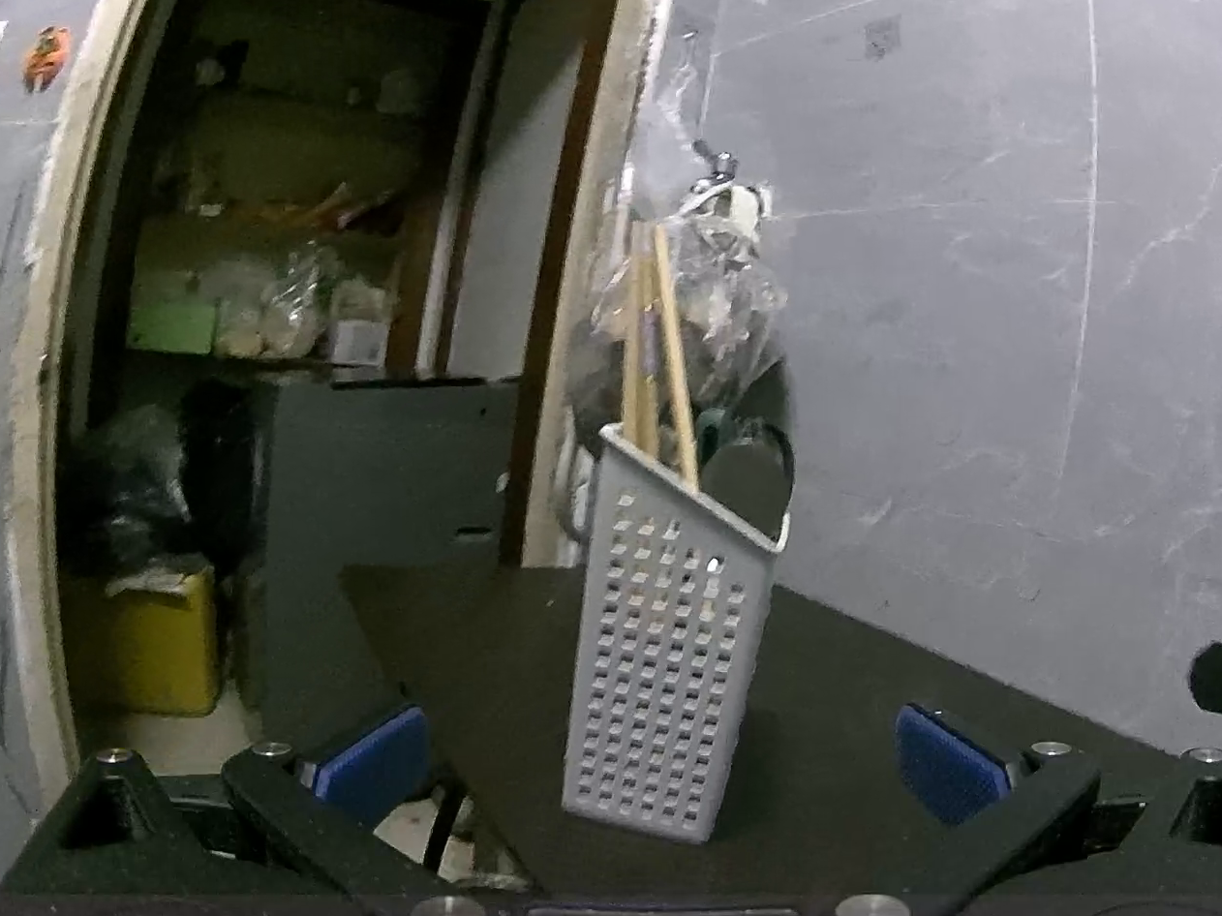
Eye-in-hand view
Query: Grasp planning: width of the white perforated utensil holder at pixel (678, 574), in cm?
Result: 7.3
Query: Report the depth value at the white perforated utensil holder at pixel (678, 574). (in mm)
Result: 286
